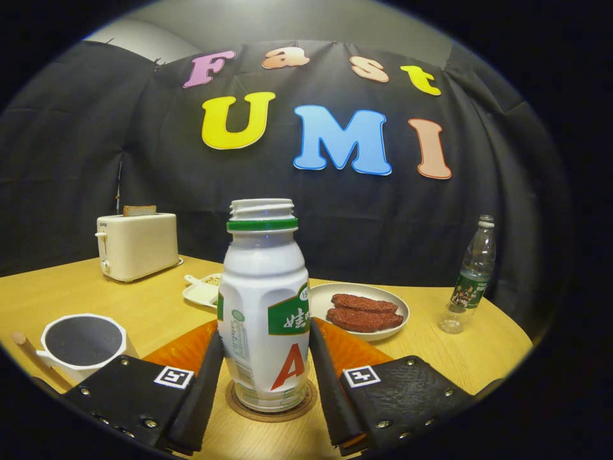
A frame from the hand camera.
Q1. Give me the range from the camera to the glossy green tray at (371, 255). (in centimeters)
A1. I don't see a glossy green tray.

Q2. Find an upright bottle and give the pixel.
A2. (264, 306)

